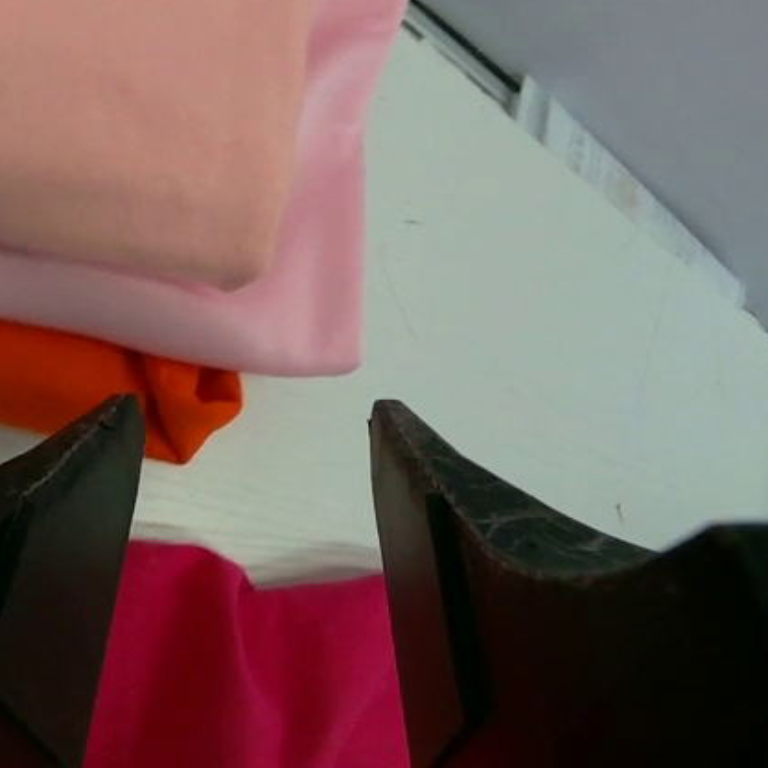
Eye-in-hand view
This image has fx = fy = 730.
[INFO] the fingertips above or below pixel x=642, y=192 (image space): below
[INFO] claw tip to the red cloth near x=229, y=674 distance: 7.3 cm
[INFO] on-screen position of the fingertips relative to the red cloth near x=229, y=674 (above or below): above
